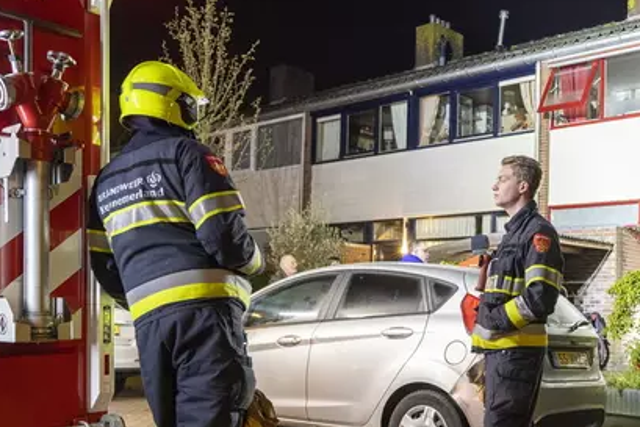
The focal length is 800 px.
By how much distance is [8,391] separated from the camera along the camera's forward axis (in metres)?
3.45

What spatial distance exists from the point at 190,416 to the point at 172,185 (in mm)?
934

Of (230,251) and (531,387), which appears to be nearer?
(230,251)

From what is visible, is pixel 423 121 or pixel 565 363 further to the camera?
pixel 423 121

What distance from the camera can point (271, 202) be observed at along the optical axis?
75.7 feet

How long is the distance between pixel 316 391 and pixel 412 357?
0.98 meters

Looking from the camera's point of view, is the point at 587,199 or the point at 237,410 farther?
the point at 587,199

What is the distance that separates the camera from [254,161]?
23.7m

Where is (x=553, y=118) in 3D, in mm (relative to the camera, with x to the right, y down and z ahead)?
(4976, -2035, 16841)

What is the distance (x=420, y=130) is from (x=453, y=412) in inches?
581

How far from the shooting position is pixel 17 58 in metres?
3.57

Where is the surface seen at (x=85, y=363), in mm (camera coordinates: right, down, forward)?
(-1076, 696, 3736)

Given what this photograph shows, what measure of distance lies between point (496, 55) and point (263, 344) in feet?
42.3

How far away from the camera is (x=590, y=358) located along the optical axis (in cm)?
583

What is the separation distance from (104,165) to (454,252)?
945cm

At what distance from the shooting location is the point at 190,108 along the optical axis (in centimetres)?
357

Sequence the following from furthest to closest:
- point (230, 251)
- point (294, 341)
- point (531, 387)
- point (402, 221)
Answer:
point (402, 221), point (294, 341), point (531, 387), point (230, 251)

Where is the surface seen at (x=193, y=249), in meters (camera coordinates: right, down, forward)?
(-0.51, 0.15, 3.28)

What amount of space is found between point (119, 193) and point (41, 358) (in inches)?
32.6

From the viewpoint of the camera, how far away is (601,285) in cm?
1421

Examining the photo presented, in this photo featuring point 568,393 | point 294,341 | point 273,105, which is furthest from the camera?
point 273,105

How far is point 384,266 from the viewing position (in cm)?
638

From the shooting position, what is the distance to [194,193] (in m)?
3.25
